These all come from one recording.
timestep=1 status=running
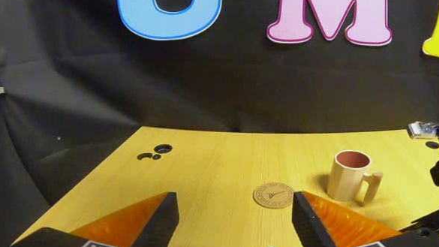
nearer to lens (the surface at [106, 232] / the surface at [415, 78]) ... the surface at [106, 232]
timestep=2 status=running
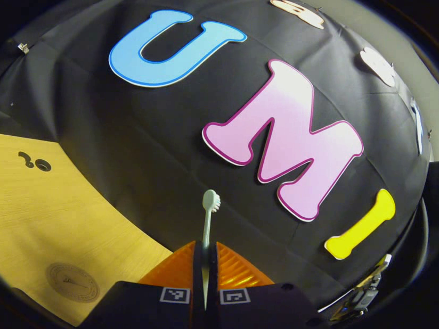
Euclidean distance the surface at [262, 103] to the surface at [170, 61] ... 23.6 centimeters
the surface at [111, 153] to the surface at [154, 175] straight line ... 13.4 centimeters
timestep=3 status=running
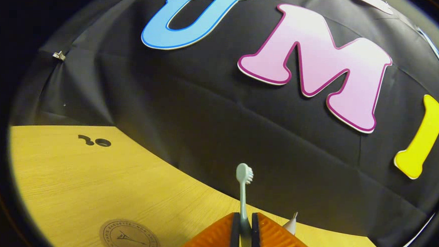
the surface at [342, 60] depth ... 26.0 centimeters
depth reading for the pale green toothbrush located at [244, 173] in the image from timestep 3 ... 16.0 centimeters
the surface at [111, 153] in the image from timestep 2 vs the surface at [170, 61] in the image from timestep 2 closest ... the surface at [170, 61] in the image from timestep 2
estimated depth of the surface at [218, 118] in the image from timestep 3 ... 36.2 centimeters
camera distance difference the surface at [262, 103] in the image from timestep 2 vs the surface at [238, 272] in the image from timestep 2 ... 24.4 centimeters
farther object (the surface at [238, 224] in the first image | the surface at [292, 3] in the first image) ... the surface at [292, 3] in the first image
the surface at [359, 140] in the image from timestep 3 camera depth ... 25.3 centimeters
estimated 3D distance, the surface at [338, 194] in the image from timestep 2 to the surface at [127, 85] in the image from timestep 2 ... 60.8 centimeters
